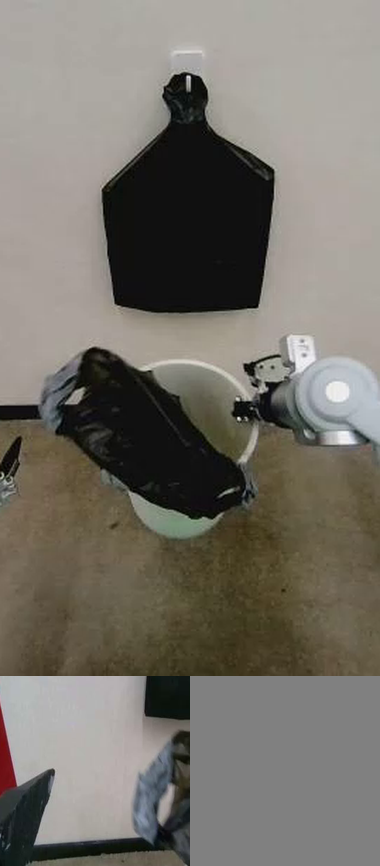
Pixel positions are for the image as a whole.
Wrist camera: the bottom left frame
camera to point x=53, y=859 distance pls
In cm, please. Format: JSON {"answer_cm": 72.0}
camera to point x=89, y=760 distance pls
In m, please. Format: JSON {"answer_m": 0.583}
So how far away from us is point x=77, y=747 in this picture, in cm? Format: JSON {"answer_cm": 56.8}
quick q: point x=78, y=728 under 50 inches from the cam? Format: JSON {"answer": true}
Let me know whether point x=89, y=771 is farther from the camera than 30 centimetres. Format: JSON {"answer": true}
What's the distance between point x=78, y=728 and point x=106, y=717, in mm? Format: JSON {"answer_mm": 83}
